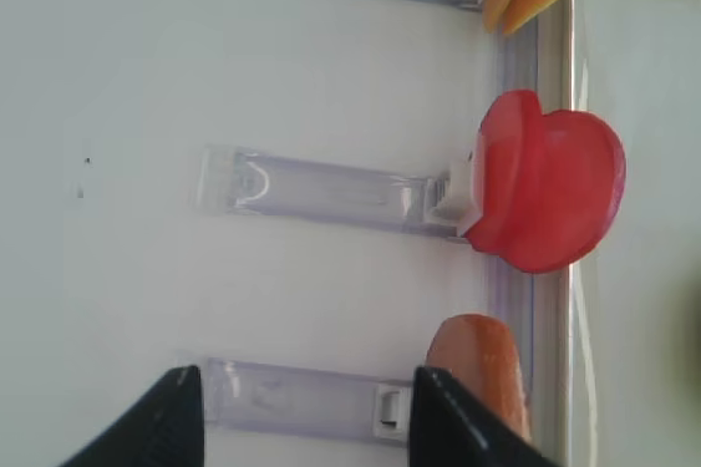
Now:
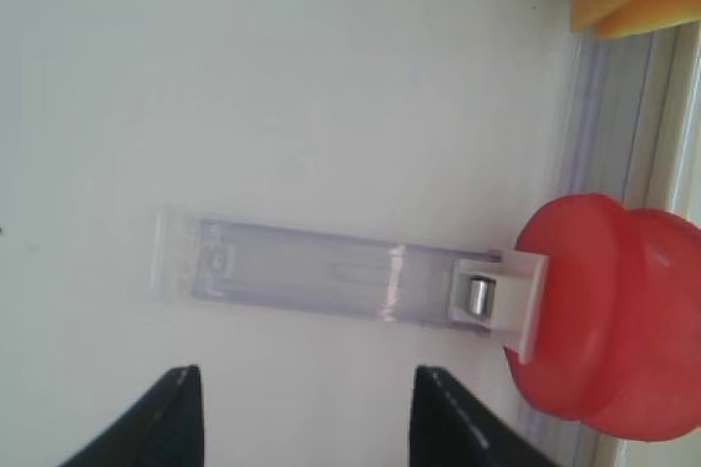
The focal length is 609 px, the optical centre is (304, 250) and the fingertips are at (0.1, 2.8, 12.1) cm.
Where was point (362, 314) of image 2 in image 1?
[358, 223]
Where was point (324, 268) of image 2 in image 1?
[327, 189]
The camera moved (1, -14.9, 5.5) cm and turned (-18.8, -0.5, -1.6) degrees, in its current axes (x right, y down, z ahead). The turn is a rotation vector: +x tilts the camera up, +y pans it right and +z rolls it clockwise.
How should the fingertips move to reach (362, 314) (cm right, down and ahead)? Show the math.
Same point in image 1: (358, 223)
Lens distortion: small
Corrected for the turn = (358, 223) rotated by (18.8, 0.5, 1.6) degrees = (371, 14)
Shift in y = 14 - 314 = -300 px
Pixels from centre = 14 - 250 = -236 px
Depth = (focal length * move down - pixels from centre * move ahead) / shift = (609 * (-14.9) - (-236) * 5.5) / (-300) = (-9074.1 - (-1298)) / (-300) = -7776.1 / (-300) = 25.9 cm
Right of the camera = (x - centre x) * depth / focal length = (362 - 304) * 25.9 / 609 = 2.5 cm
Down from the camera = (y - centre y) * depth / focal length = (314 - 250) * 25.9 / 609 = 2.7 cm
Offset = (right, down, depth) - fingertips = (2.5, 2.7, 25.9) - (0.1, 2.8, 12.1) = (2.4, -0.1, 13.8) cm
Would the fingertips close on that exact spot? no
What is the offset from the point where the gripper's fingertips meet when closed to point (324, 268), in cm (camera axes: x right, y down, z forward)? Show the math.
Same point in image 1: (327, 189)
Lens distortion: small
Corrected for the turn = (327, 189) rotated by (18.8, 0.5, 1.6) degrees = (340, -27)
Shift in y = -27 - 268 = -295 px
Pixels from centre = -27 - 250 = -277 px
Depth = (focal length * move down - pixels from centre * move ahead) / shift = (609 * (-14.9) - (-277) * 5.5) / (-295) = (-9074.1 - (-1523.5)) / (-295) = -7550.6 / (-295) = 25.6 cm
Right of the camera = (x - centre x) * depth / focal length = (324 - 304) * 25.6 / 609 = 0.8 cm
Down from the camera = (y - centre y) * depth / focal length = (268 - 250) * 25.6 / 609 = 0.8 cm
Offset = (right, down, depth) - fingertips = (0.8, 0.8, 25.6) - (0.1, 2.8, 12.1) = (0.7, -2.0, 13.5) cm
Would the fingertips close on that exact spot? no
